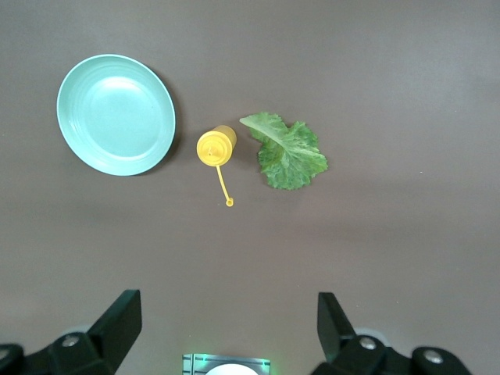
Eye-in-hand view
Relative to my fingers, the yellow bottle near x=216, y=144 is on my left.
Horizontally, the lettuce leaf near x=291, y=158 is offset from the gripper to the right.
Only counting the approach direction, the lettuce leaf near x=291, y=158 is forward of the fingertip plane by 0.376 m.
Counting only the direction the gripper points, the yellow bottle near x=216, y=144 is ahead of the jaw tips by 0.240 m.
